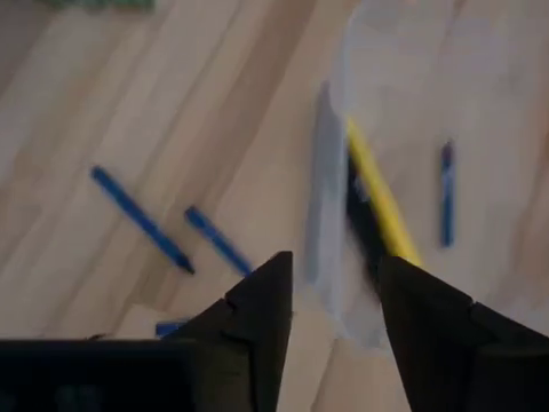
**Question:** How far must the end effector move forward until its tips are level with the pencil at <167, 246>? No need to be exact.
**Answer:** 0.12 metres

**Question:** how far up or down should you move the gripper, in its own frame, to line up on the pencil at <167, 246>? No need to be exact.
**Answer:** 0.05 metres down

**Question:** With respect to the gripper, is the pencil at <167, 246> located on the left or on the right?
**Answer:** left

